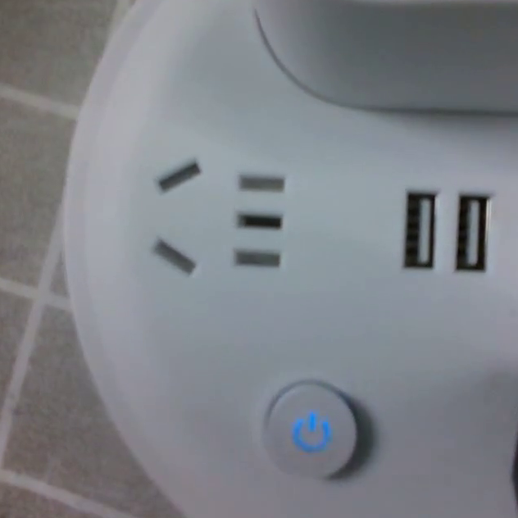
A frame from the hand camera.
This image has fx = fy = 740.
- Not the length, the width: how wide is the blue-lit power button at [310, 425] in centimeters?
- That'd be about 1.5cm.
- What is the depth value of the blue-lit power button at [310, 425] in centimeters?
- The blue-lit power button at [310, 425] sits about 12.2cm away.
